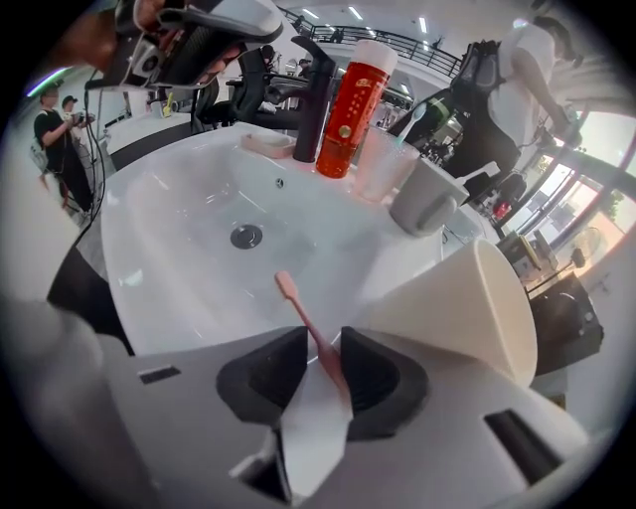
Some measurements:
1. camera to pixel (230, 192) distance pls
29.0cm
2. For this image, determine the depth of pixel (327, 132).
19.5cm
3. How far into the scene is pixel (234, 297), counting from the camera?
20.3cm
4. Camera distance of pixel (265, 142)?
24.3cm
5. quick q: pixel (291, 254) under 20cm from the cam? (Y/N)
N
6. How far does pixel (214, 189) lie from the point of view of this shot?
27.2cm
